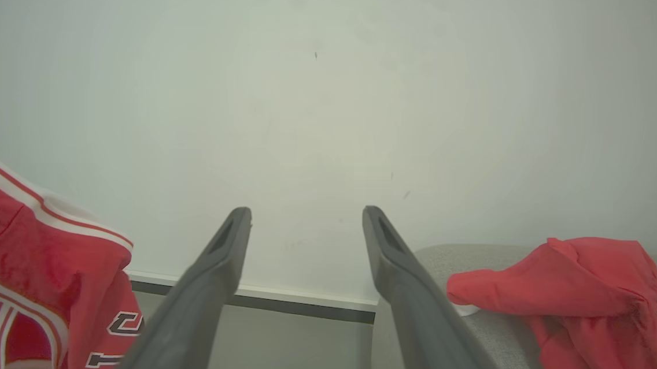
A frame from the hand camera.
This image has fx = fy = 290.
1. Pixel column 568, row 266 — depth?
21.4 centimeters
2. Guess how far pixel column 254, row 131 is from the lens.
53.5 centimeters
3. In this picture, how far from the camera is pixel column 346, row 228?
58.2 centimeters
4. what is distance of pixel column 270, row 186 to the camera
57.0 centimeters
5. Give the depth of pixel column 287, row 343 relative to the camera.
60.7 centimeters
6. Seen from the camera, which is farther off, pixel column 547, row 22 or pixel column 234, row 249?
pixel column 547, row 22
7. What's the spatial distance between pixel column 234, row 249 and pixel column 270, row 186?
48.7 centimeters
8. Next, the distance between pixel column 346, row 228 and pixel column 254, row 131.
26.6 centimeters
